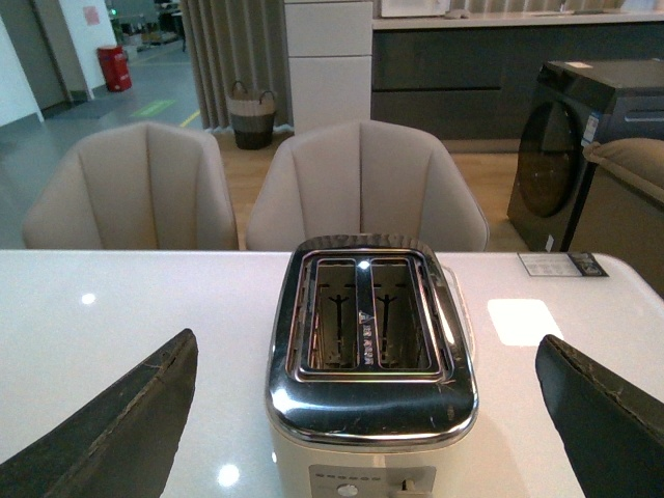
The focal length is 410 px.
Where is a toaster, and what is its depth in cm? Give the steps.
Location: (371, 388)
Endpoints: (268, 366), (471, 366)
Span in the image = 471 − 268 = 203 px
Real span ≈ 15.0 cm
Depth = focal length × real span ÷ span in the image = 410 × 15.0 ÷ 203 = 30.3 cm
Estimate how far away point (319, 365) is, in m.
0.33
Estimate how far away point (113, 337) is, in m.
0.61
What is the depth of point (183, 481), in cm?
42.3
